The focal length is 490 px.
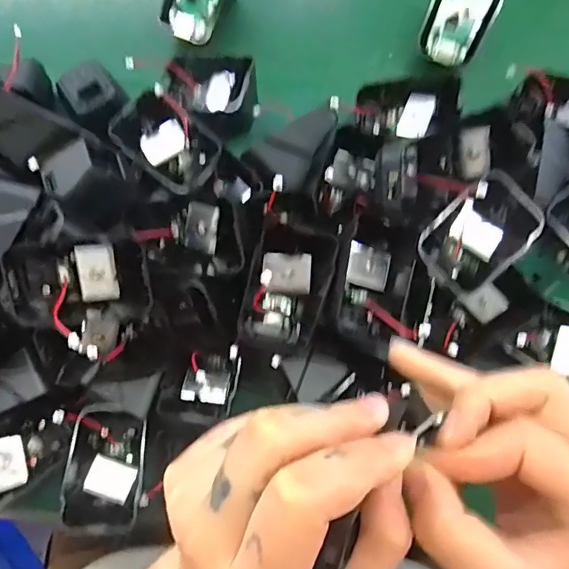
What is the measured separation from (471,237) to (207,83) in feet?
0.690

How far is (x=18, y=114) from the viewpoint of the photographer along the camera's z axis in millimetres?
286

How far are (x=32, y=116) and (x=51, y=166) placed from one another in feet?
0.097

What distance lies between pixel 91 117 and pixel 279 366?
206 millimetres

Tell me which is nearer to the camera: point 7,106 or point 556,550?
point 556,550

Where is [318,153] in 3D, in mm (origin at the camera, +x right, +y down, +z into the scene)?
(22, -84, 314)

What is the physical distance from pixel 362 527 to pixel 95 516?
0.573ft

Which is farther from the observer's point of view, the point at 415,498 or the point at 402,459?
the point at 415,498

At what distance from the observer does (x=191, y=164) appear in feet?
1.063

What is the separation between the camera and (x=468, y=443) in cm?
18.1

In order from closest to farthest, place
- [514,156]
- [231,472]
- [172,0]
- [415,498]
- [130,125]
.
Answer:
[231,472]
[415,498]
[514,156]
[130,125]
[172,0]

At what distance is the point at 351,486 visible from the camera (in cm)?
14.1

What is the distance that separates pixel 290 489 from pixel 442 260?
187 millimetres

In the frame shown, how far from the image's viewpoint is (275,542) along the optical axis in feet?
0.447

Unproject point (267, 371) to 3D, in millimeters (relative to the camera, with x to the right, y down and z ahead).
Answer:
(-10, 50, 283)

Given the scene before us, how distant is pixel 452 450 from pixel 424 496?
0.76 inches

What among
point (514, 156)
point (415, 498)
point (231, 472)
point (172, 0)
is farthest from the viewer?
point (172, 0)

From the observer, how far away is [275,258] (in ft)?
0.922

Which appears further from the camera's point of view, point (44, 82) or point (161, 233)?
point (44, 82)

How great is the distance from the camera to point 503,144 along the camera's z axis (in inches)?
11.17

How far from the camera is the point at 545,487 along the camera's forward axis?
0.548 feet

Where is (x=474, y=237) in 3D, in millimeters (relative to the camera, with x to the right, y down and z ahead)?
(112, -28, 289)

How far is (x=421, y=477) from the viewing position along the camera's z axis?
0.180 metres
